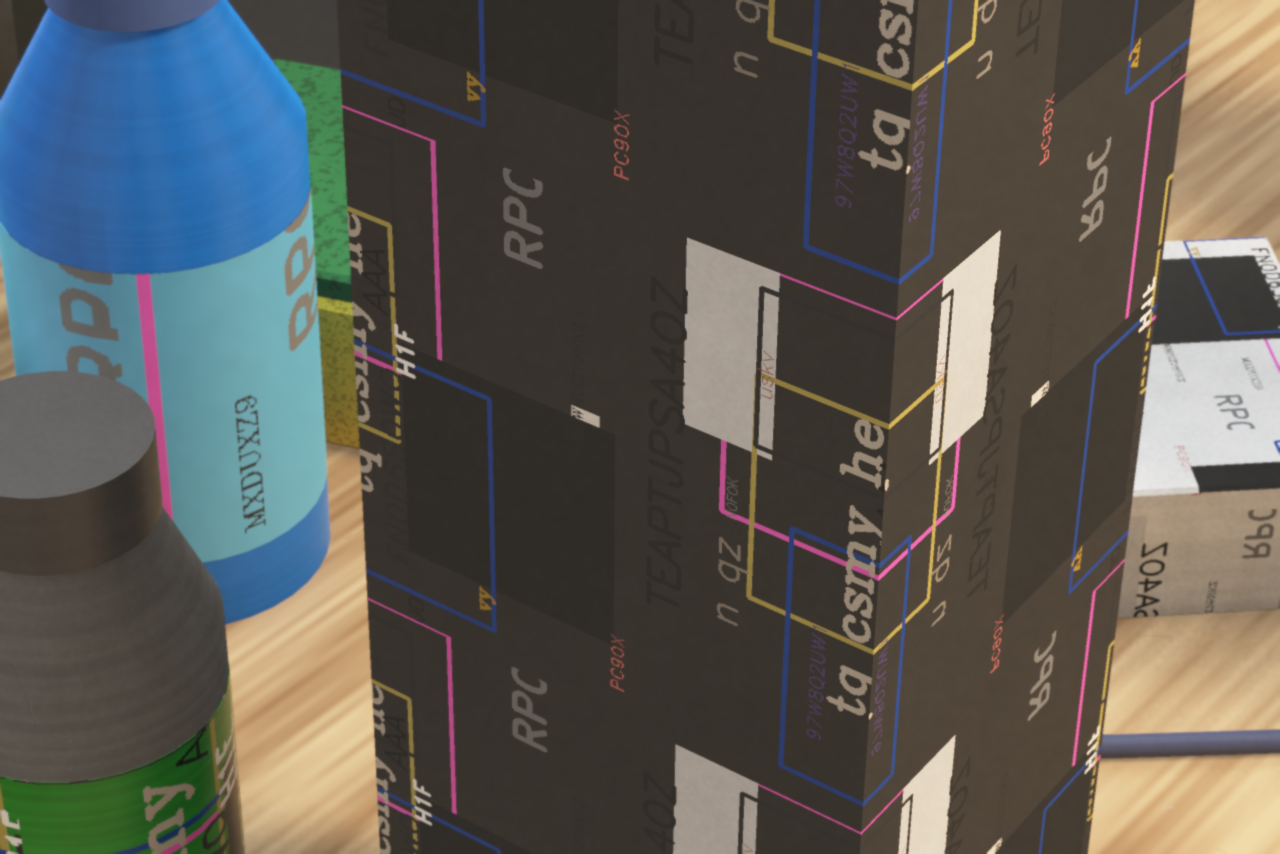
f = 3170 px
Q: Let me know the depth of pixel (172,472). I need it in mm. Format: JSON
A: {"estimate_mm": 550}
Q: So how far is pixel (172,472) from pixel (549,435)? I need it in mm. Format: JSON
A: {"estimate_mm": 184}
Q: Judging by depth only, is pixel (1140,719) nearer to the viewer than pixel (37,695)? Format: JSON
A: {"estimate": false}
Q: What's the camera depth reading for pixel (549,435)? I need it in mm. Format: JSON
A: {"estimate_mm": 380}
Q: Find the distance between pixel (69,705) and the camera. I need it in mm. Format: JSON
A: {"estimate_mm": 435}
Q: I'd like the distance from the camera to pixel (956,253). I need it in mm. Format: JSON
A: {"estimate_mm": 345}
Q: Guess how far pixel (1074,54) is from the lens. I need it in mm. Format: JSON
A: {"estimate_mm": 353}
